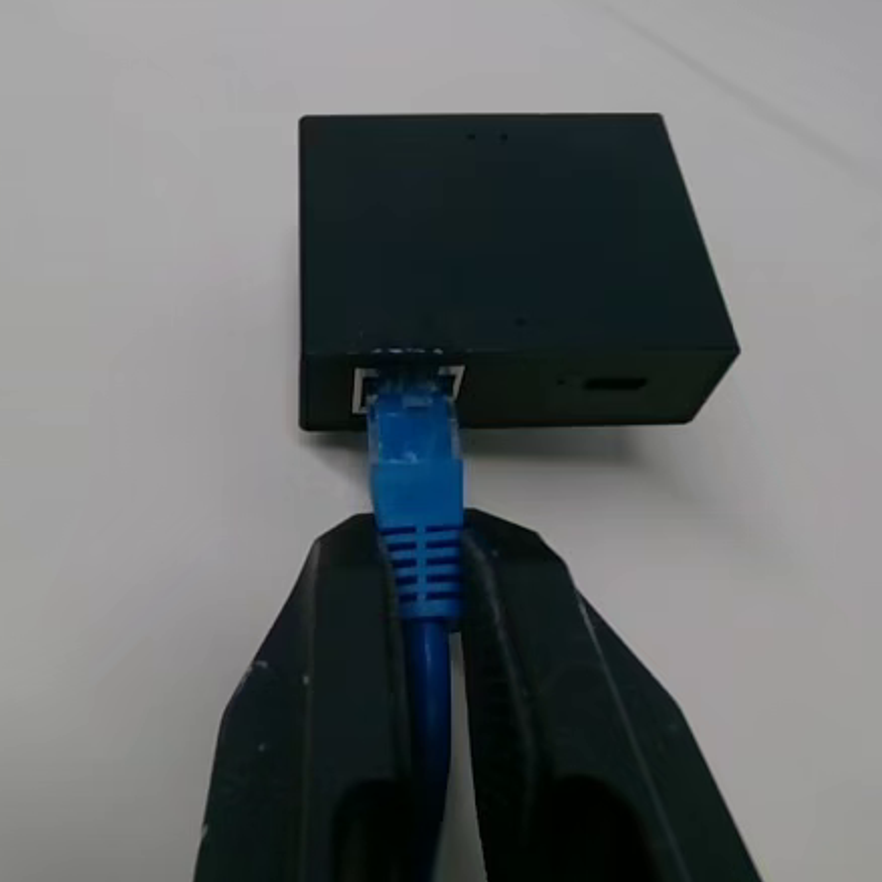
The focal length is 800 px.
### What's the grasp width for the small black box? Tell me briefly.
Approximately 2.1 inches.

